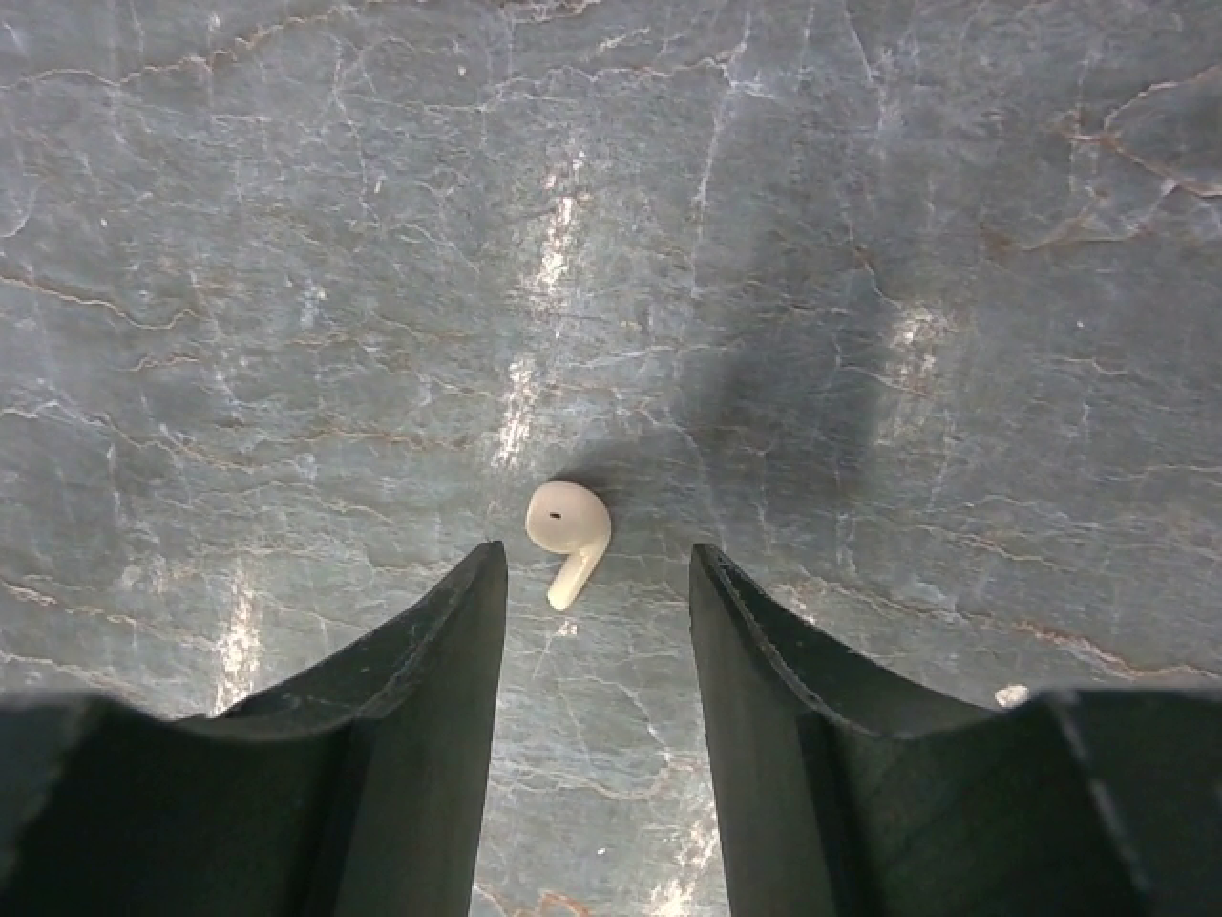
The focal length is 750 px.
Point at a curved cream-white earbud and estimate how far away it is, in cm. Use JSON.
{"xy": [566, 516], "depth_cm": 15.5}
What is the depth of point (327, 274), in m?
0.163
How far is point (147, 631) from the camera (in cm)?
21.1
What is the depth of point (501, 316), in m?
0.157
